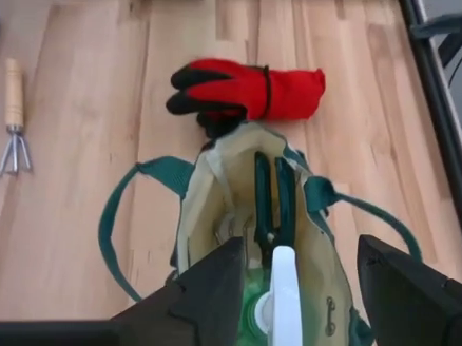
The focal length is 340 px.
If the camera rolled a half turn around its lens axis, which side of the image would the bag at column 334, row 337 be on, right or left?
Left

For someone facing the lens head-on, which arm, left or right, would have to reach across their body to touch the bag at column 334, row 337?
Right

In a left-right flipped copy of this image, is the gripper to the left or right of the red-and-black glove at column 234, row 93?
Left

